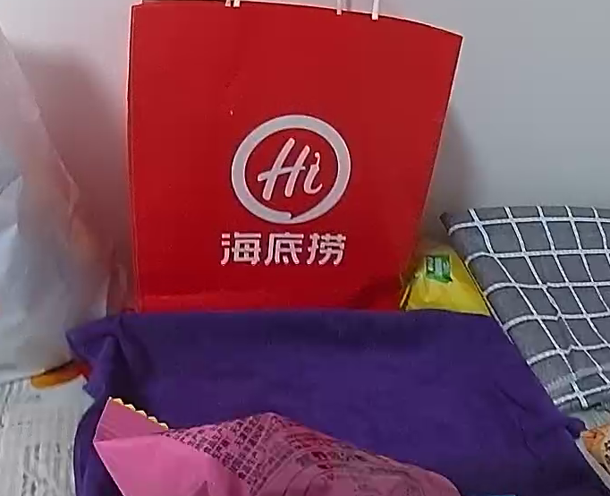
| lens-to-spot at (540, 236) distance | 22in |
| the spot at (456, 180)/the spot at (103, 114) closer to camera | The spot at (103, 114) |
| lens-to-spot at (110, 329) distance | 16in |
